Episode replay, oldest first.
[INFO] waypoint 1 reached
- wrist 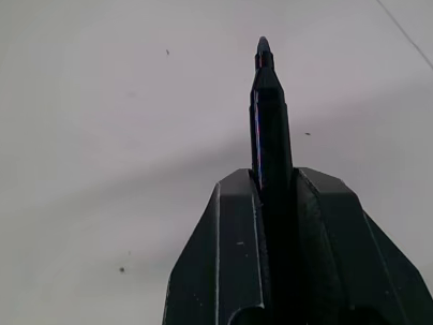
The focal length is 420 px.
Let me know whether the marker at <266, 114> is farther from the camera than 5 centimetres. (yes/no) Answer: Yes.
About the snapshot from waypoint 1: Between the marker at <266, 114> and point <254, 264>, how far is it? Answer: roughly 4.3 centimetres
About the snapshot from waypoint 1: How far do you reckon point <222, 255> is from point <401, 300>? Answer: About 2.7 centimetres apart.
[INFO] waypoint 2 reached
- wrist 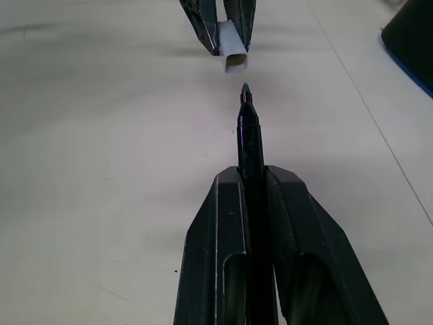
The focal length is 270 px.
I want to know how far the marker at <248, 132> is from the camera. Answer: Looks like 9.9 centimetres.
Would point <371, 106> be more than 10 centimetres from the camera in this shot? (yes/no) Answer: Yes.
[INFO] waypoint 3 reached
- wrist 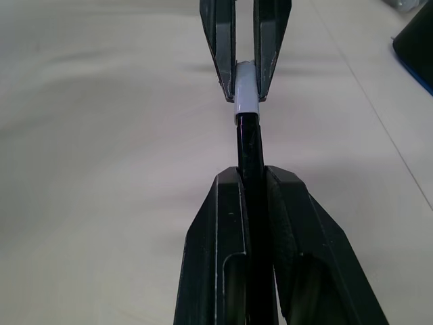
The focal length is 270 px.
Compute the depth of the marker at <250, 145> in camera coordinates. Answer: It's 9.4 centimetres away.
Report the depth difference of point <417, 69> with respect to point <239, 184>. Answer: About 23.8 centimetres.
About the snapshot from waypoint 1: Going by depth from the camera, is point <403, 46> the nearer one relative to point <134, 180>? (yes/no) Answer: No.
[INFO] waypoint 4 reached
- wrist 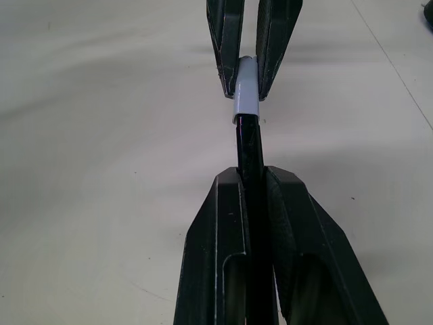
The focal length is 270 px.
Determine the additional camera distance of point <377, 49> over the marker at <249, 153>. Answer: The gap is 21.5 centimetres.
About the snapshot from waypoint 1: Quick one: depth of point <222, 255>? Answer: Maybe 6.5 centimetres.
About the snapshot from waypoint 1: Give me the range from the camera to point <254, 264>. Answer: About 6.3 centimetres from the camera.
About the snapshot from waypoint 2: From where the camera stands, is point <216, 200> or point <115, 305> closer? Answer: Point <216, 200>, it seems.
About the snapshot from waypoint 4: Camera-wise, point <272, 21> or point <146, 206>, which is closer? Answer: That's point <272, 21>.
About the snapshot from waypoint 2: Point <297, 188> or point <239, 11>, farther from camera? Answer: Probably point <239, 11>.
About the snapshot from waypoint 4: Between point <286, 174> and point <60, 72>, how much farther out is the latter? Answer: 16.3 centimetres farther.
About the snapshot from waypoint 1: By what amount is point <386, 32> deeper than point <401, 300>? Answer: 23.8 centimetres.
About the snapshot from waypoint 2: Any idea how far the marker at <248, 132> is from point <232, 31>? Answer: Around 6.3 centimetres.
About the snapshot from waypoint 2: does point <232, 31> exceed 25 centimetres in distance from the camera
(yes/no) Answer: No.
